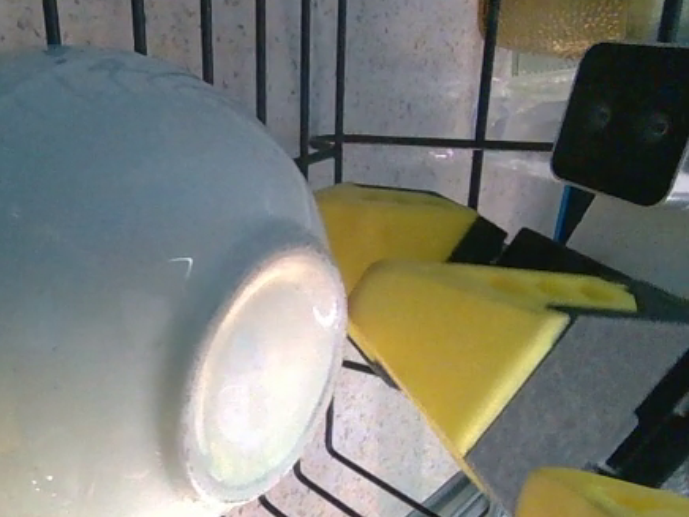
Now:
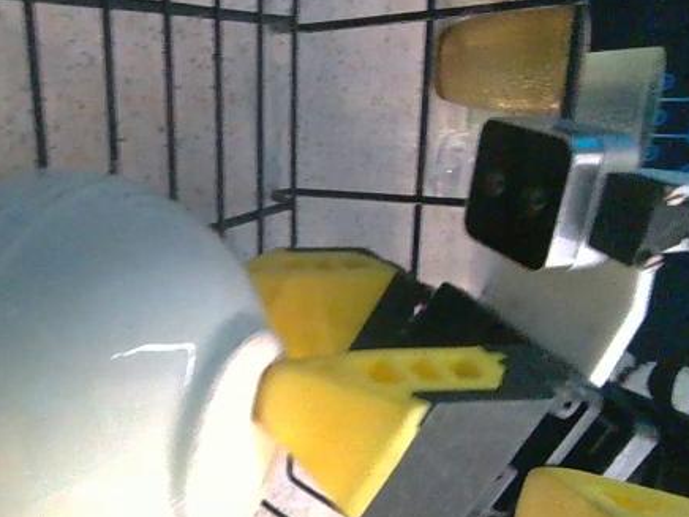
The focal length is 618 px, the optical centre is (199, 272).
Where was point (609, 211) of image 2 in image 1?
moved
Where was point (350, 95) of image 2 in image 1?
[391, 38]
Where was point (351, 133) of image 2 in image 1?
[392, 81]
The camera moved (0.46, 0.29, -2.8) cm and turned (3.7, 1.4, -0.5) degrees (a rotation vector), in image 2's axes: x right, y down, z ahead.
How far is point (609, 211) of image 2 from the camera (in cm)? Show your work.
In image 1: it moved, so can't triangulate
Depth by eye ≈ 16.6 cm
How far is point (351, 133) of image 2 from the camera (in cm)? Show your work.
In image 1: (392, 81)
Lens distortion: small
With the camera's turn undone = (392, 81) rotated by (-3.7, -1.4, 0.5) degrees = (374, 127)
Shift in x = 374 − 351 = 23 px
Pixels from centre = 374 − 199 = 175 px
Depth = (focal length × move right − pixels from centre × move ahead) ÷ shift = (618 × 0.46 − 175 × (-2.8)) ÷ 23 = (284.28 − (-490)) ÷ 23 = 774.28 ÷ 23 = 33.7 cm
